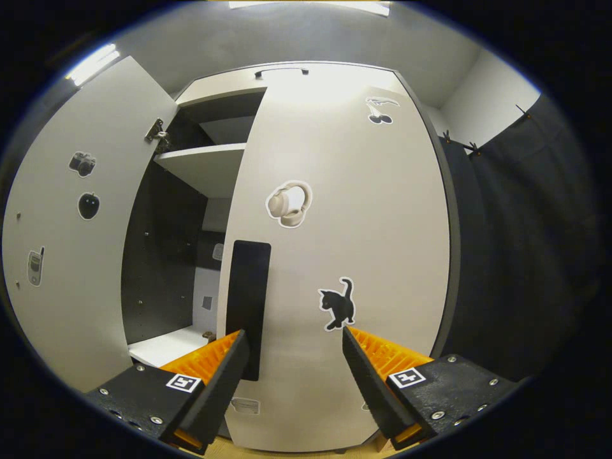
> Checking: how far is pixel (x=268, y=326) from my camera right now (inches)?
7.0
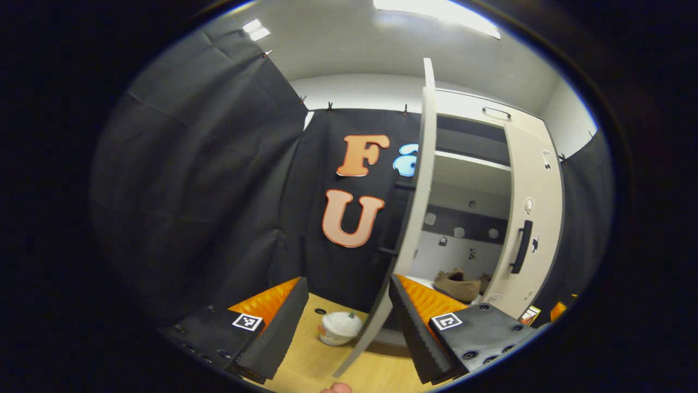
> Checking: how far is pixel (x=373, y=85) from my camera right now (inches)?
58.0
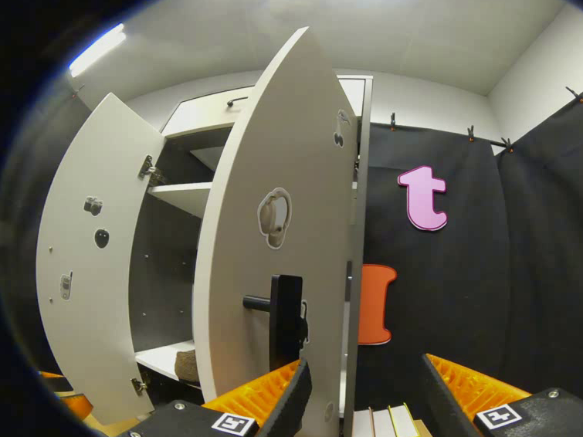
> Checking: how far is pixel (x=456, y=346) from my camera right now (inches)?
20.9
